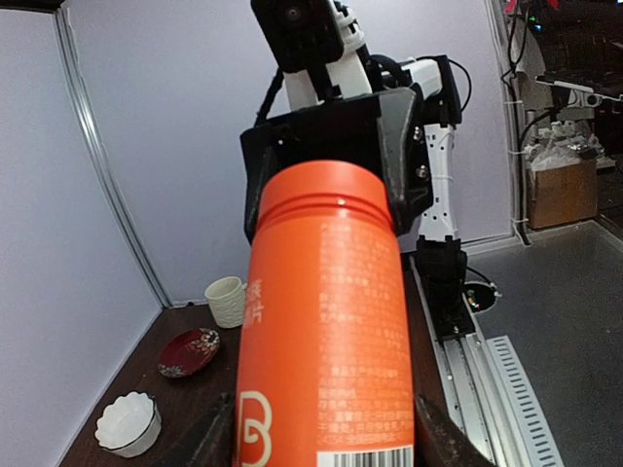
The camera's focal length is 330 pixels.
Relative to the camera, point (473,383) sits at a depth of 421 mm.
Relative to the camera, point (232,253) sits at a depth of 843 mm.
Relative to the camera, point (533,49) sits at a depth of 507 mm.
Relative to the camera, point (251,175) sits at a depth of 149 mm.
Relative to the camera, point (255,68) sits at a depth of 638 mm.
Relative to the camera, point (437,339) sits at a depth of 521 mm.
